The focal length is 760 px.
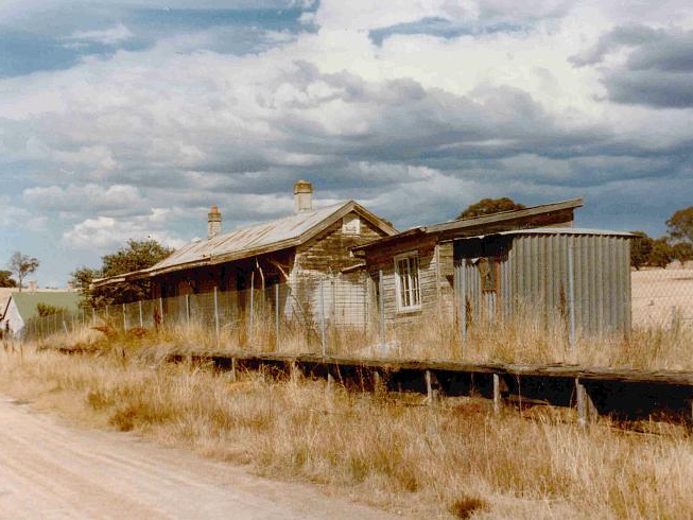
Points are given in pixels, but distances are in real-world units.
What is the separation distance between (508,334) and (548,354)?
0.87m

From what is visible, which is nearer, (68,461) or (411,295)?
(68,461)

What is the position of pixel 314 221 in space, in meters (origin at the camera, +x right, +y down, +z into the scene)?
(-1.00, -1.21, 23.88)

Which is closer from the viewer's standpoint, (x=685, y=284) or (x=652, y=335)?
(x=652, y=335)

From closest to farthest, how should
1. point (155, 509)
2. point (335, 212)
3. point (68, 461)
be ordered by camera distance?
point (155, 509), point (68, 461), point (335, 212)

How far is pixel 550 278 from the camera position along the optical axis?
15.2 metres

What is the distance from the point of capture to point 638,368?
27.2ft

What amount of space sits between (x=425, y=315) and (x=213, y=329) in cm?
515

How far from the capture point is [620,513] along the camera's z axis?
18.2ft

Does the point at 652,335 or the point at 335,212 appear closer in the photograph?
the point at 652,335

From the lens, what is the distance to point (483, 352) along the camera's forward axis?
10.7m

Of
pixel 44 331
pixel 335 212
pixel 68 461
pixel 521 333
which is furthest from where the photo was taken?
pixel 44 331

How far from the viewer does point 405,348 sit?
1247 centimetres

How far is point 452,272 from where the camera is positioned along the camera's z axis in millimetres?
17500

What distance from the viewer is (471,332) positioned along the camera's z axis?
1138 centimetres

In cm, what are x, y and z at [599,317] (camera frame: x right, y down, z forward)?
(519, 119, 1574)

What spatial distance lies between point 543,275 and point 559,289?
2.85 ft

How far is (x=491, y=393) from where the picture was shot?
34.2 feet

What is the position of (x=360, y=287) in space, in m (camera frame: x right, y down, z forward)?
(0.41, 0.81, 22.89)

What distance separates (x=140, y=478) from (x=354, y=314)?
1531 centimetres

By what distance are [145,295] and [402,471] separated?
34847mm

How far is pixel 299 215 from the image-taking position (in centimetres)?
2708

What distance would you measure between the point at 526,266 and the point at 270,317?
5.40m
